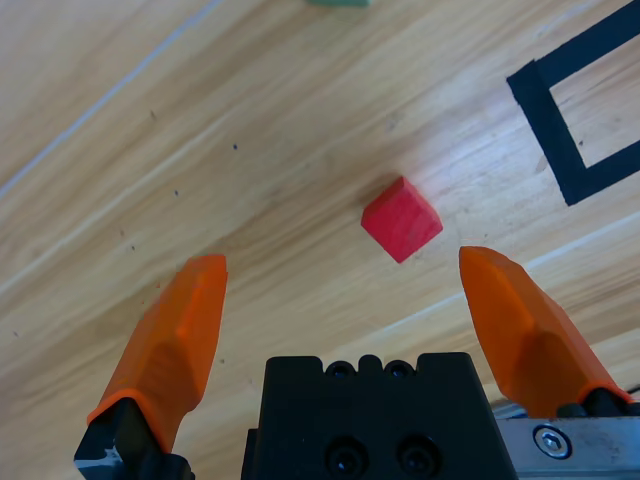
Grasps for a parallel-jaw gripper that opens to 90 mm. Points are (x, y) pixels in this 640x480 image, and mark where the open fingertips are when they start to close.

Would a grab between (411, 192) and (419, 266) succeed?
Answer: No

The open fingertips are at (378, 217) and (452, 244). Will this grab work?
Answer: No

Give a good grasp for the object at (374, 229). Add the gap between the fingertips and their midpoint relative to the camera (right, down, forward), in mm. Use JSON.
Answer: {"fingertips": [[368, 240], [433, 186]], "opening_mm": 63, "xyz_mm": [60, -22, 294]}

